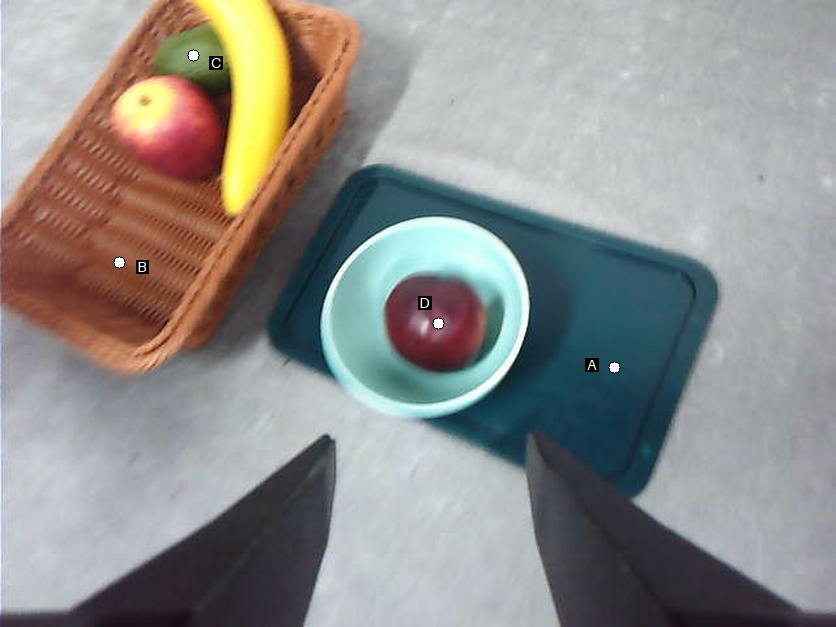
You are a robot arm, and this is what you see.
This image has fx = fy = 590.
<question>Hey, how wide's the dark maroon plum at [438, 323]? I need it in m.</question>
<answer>0.058 m.</answer>
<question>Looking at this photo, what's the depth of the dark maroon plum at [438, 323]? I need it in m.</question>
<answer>0.331 m.</answer>
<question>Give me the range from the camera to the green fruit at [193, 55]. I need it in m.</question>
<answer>0.438 m.</answer>
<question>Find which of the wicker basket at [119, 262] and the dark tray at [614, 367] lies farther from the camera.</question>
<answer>The wicker basket.</answer>
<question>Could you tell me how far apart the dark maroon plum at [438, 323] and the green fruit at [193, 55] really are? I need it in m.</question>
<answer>0.286 m.</answer>
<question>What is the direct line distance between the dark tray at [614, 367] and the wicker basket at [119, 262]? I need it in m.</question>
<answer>0.374 m.</answer>
